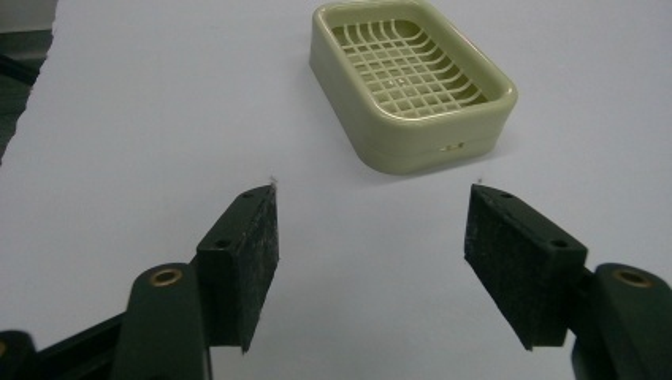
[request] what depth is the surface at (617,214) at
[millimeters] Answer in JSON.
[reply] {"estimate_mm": 173}
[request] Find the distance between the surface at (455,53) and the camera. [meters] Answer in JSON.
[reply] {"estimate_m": 0.21}
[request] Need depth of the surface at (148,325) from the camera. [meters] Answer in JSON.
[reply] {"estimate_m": 0.05}
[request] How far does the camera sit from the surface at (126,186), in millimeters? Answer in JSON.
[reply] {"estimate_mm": 162}
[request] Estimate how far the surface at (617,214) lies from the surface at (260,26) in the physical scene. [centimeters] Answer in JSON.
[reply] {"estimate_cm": 26}
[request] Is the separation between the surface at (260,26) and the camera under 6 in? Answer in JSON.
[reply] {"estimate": false}
